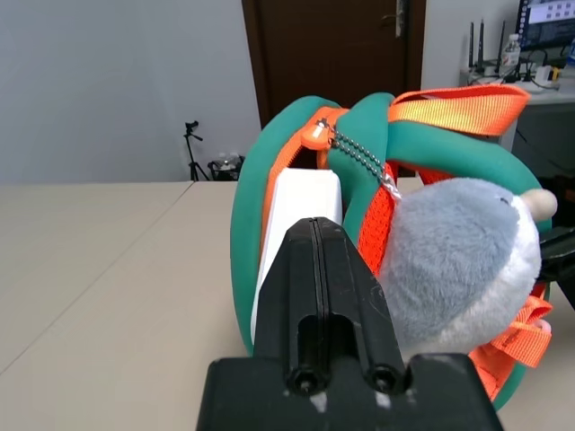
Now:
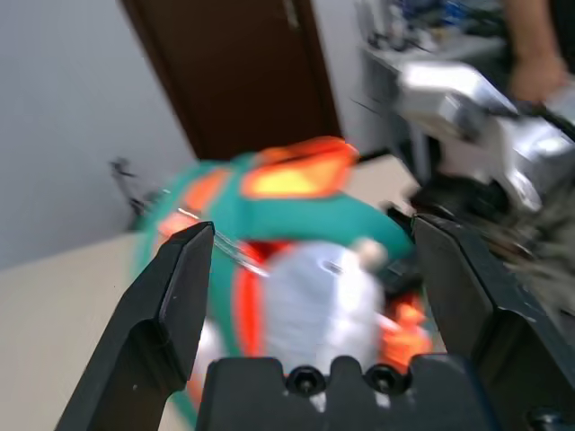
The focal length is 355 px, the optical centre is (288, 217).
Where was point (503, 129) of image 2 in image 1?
out of view
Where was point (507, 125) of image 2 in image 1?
out of view
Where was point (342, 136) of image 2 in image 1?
hidden
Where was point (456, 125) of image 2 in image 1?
out of view
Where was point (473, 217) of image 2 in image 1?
out of view
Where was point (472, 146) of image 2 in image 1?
out of view
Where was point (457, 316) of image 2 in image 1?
on the gripper
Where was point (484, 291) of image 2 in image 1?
on the gripper
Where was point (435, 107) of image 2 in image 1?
out of view
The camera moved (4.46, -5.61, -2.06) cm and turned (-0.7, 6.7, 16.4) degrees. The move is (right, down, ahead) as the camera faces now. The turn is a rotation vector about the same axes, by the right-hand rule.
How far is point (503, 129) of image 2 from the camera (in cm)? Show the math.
Same point in image 1: out of view, so can't triangulate
Depth by eye ≈ 20.3 cm
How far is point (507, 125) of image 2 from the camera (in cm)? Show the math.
Same point in image 1: out of view, so can't triangulate
Depth by eye ≈ 20.3 cm
